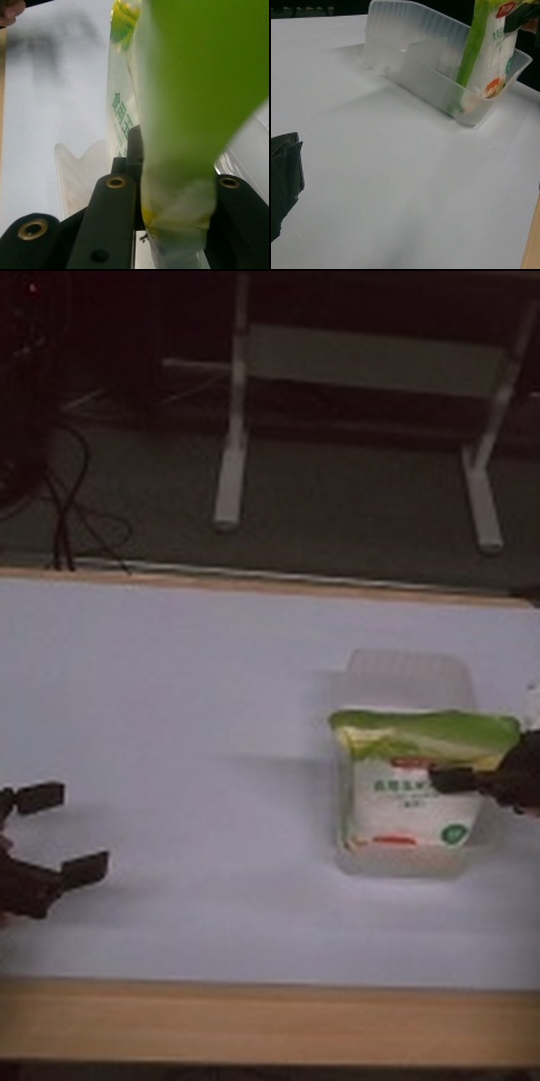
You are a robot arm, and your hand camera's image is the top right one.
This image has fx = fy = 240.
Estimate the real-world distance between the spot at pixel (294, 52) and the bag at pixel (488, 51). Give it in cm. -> That's roughly 27.8 cm.
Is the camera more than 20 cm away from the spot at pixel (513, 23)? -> yes
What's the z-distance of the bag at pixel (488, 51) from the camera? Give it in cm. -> About 30.0 cm from the camera.
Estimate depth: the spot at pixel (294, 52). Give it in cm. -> Approximately 36.1 cm.
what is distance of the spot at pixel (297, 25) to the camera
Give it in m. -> It's 0.442 m away.
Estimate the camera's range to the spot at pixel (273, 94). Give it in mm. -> 273 mm, roughly.
